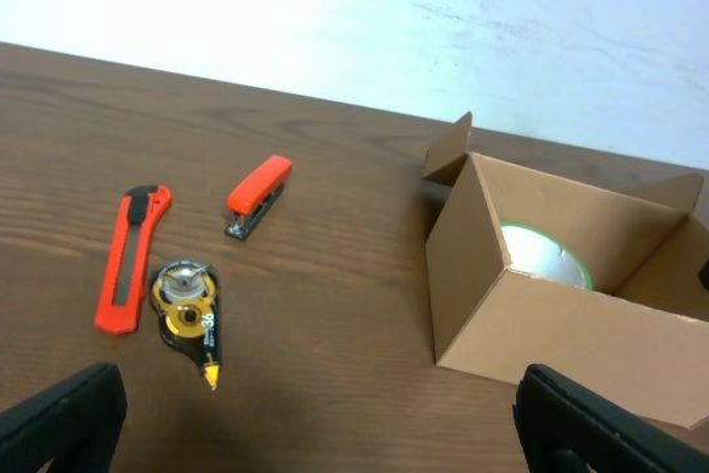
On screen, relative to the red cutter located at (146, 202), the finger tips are lower.
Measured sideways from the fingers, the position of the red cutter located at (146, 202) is 13.7 cm left.
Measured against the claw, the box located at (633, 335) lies right.
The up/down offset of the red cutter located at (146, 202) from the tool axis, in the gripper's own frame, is 5.3 cm down.
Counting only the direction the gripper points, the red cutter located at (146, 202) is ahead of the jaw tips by 24.9 cm.
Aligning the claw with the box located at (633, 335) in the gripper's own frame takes 18.3 cm right and 8.5 cm down.
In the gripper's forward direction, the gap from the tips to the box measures 12.3 cm.
